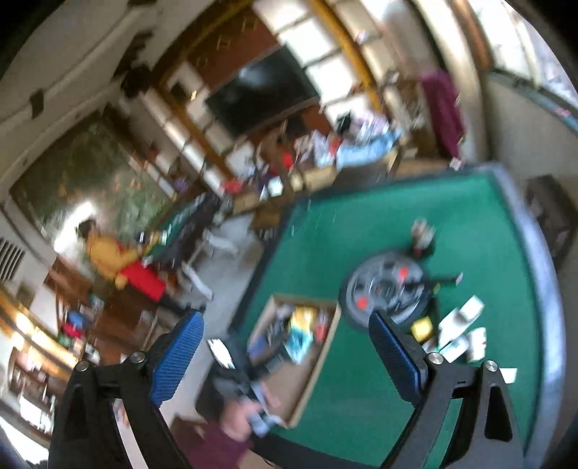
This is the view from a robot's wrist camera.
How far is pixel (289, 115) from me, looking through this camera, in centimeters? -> I'd estimate 208.9 cm.
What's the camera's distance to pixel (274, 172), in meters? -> It's about 2.499 m away.
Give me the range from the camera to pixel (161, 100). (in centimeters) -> Pixel (161, 100) sits about 219.5 cm away.
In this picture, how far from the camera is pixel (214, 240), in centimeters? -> Around 228.8 cm.
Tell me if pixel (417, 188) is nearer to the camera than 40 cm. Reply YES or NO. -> NO
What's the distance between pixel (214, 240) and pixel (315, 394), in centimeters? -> My estimate is 210.1 cm.
